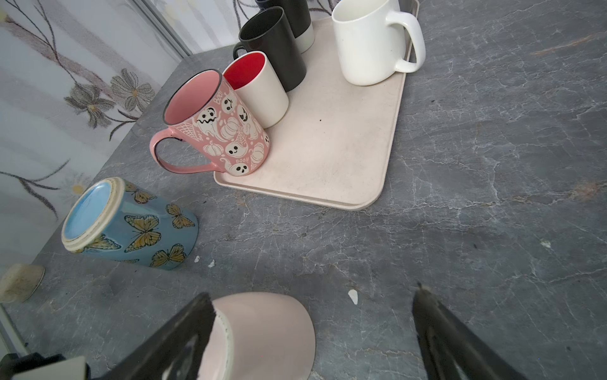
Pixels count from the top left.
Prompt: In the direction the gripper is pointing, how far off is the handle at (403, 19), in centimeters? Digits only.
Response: 23.3

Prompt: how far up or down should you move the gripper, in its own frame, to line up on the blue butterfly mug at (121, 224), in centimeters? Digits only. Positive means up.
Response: -5.6

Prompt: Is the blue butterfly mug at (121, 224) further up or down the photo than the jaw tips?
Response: up

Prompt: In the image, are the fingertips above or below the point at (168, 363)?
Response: above

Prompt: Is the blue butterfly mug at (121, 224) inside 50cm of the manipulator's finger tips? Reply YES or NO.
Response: YES

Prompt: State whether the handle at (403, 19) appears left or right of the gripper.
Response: right

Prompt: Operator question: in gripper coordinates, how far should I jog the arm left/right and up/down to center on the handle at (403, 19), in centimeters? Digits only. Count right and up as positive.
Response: (10.7, 13.3)

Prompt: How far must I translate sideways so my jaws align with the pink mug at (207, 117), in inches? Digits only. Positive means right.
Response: -4.5

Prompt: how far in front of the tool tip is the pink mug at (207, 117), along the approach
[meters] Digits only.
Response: 0.187

